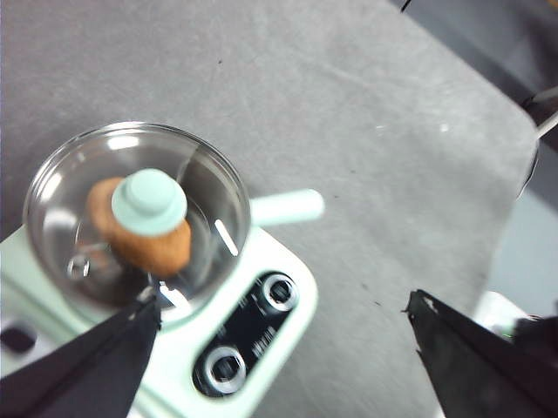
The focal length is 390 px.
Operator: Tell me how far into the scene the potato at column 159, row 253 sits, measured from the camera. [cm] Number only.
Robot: 28.2
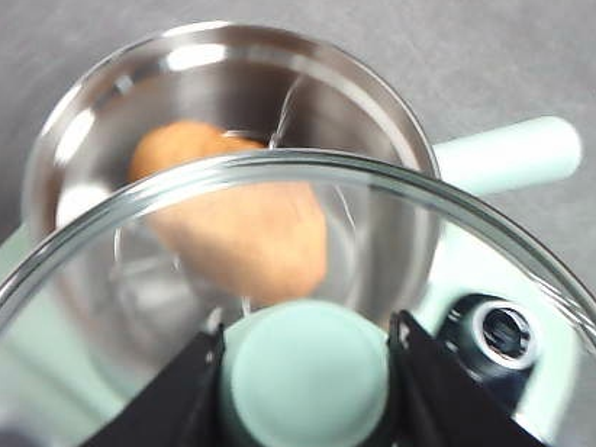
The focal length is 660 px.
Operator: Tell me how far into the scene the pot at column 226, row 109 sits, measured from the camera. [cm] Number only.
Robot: 29.8
